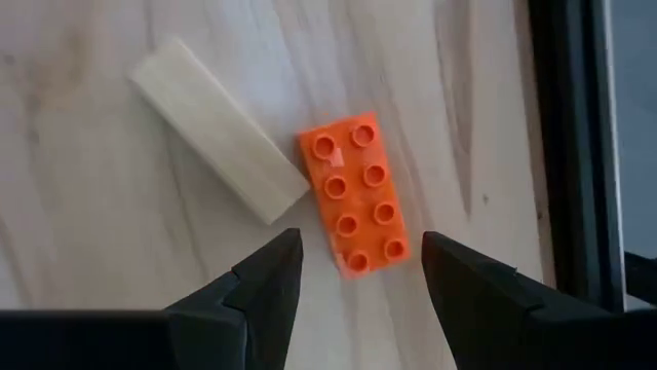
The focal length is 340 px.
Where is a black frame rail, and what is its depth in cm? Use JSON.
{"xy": [570, 145], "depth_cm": 16.5}
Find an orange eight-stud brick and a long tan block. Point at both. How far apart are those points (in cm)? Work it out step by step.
Orange eight-stud brick: pixel (354, 195), depth ~ 13.6 cm
Long tan block: pixel (221, 145), depth ~ 13.4 cm
Difference across the image ~ 5.7 cm
Depth difference = 13.6 - 13.4 = 0.2 cm
Straight-line distance = sqrt(difference across the image**2 + depth difference**2) = sqrt(5.7**2 + 0.2**2) = 5.7 cm
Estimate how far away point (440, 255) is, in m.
0.089
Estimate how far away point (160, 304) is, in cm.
14.6
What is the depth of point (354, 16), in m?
0.147
